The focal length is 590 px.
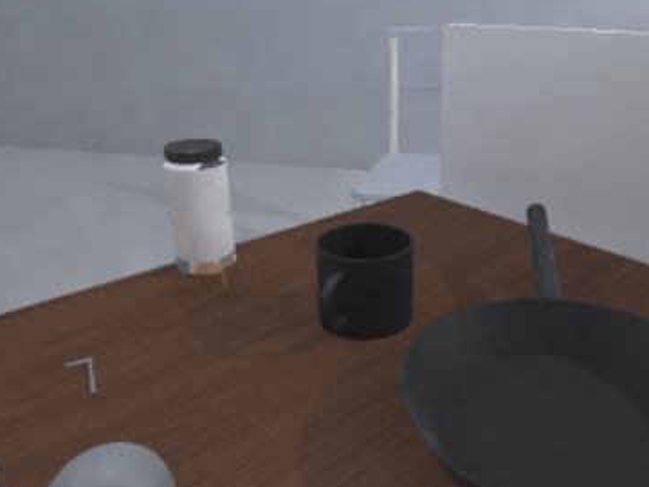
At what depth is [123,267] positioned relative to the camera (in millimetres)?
2283

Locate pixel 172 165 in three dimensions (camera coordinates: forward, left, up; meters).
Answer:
(0.635, 0.156, 0.083)

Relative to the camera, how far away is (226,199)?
2.171ft

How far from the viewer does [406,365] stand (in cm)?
42.6

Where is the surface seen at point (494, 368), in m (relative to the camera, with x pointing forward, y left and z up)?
(0.480, -0.142, -0.104)

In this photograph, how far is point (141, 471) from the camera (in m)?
0.33

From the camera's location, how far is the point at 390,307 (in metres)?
0.53

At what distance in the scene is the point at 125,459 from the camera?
13.12 inches

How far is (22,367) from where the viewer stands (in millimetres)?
538

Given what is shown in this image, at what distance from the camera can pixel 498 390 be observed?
0.45m
